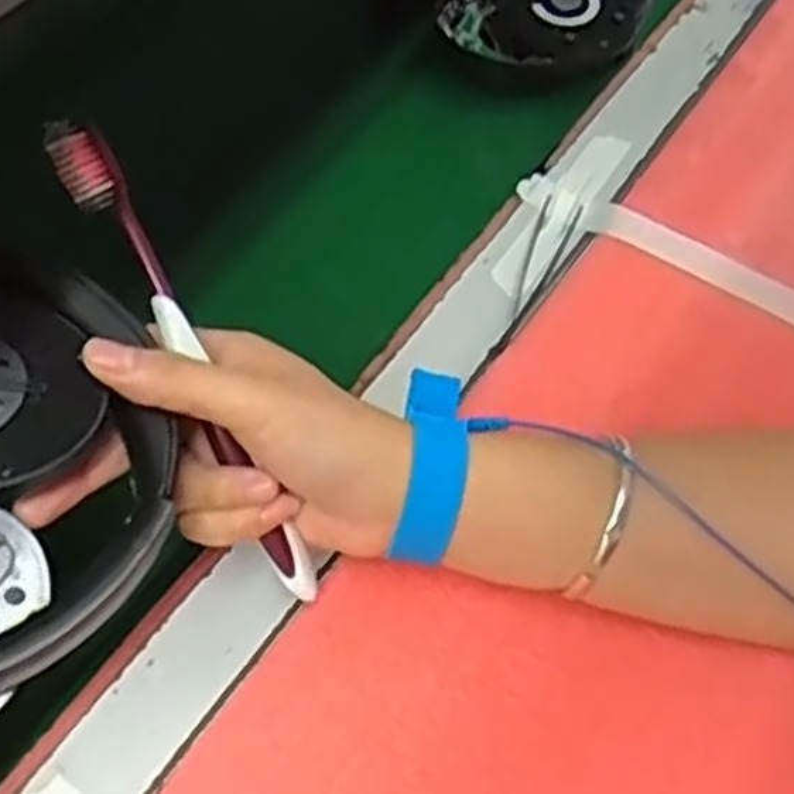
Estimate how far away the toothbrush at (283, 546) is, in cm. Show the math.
Edge pixels: (63, 121), (305, 602)
Physical span across the line of sight ≈ 18.6 cm
Span in pixels = sqrt((305 - 63)^2 + (602 - 121)^2) = 538 px
Focal length ≈ 1040 px
Depth = focal length * physical span / span in pixels = 1040 * 18.6 / 538 = 36.0 cm
